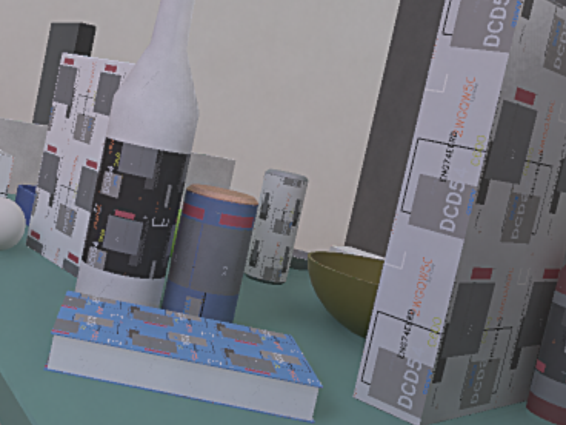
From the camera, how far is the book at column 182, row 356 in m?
Close to 0.592 meters.
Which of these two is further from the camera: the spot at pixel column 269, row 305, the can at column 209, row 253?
That would be the spot at pixel column 269, row 305.
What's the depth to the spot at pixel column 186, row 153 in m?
Looks like 0.745 meters.
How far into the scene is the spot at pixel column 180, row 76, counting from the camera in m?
It's 0.732 meters away.
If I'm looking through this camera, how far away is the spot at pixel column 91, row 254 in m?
Maybe 0.738 meters.
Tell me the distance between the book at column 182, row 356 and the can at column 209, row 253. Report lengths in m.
Approximately 0.179 meters.
